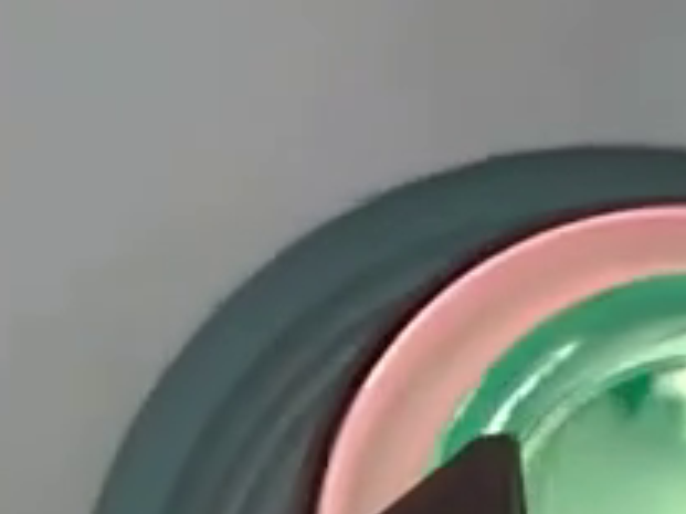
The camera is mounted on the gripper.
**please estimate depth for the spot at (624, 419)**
Maybe 256 millimeters.

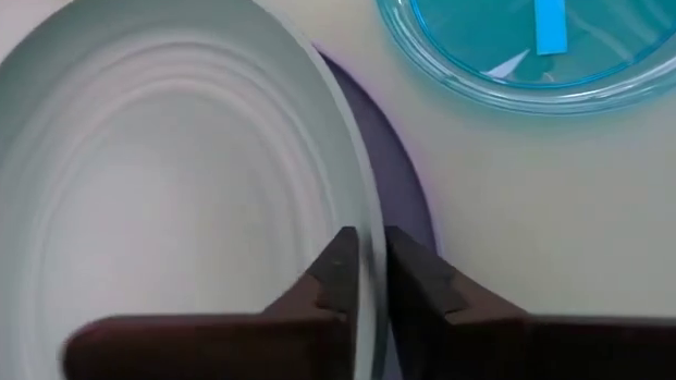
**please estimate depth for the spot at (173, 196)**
Maybe 163 millimeters.

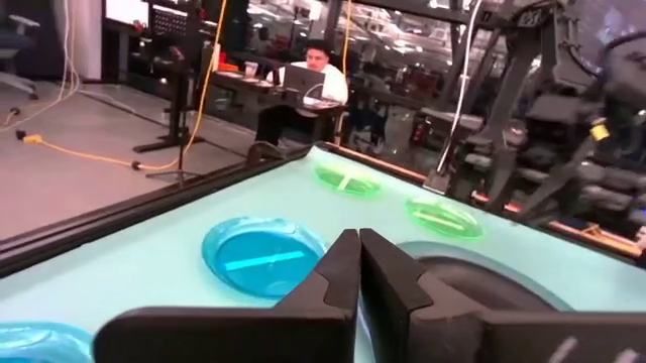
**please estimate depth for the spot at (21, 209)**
Maybe 1584 millimeters.

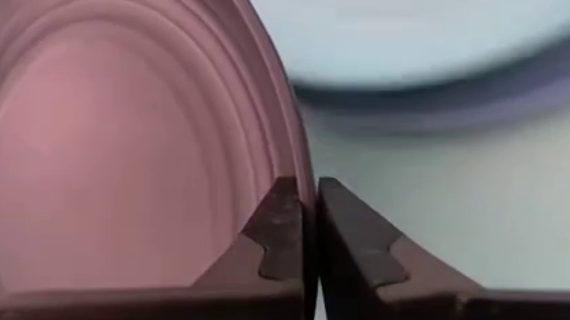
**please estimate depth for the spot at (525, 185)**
Maybe 167 millimeters.

